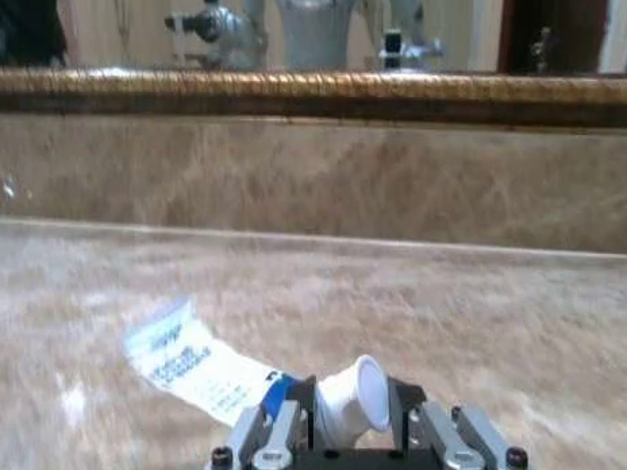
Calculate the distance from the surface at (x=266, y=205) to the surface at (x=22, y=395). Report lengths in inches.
about 13.8in
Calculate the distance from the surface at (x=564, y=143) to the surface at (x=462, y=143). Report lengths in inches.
about 5.1in
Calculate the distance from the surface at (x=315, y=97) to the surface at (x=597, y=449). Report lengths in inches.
about 17.4in
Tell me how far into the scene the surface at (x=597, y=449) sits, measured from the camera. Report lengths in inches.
about 12.4in
